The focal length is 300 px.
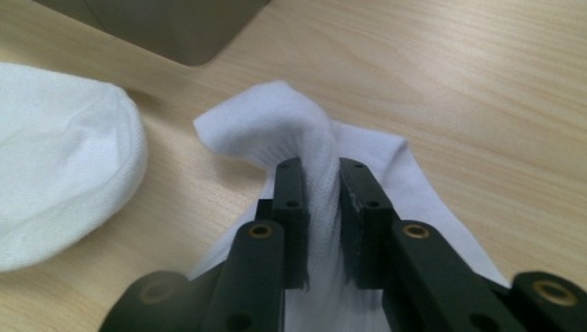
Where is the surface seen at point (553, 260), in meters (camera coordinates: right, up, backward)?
(0.095, -0.035, -0.109)

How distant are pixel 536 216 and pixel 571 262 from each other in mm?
18

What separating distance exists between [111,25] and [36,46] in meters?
0.042

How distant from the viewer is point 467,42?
0.523 feet

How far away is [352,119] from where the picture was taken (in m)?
0.134

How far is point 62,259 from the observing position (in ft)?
0.342

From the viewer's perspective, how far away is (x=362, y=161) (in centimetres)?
10.3

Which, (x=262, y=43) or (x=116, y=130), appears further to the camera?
(x=262, y=43)

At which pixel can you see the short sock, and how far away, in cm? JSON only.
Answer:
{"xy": [319, 201], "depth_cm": 8.9}

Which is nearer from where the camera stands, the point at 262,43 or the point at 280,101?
the point at 280,101

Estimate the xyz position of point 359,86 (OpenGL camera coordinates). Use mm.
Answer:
(31, 38, -143)

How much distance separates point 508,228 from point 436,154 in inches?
1.52

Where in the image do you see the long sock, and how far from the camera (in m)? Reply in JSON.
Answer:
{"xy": [61, 158], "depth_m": 0.118}

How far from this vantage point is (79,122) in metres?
0.123

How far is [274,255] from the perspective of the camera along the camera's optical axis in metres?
0.059

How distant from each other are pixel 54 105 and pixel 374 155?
0.133 m

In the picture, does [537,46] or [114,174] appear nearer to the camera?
[114,174]

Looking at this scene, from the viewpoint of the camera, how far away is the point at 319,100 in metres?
0.138

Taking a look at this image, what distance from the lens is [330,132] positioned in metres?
0.103
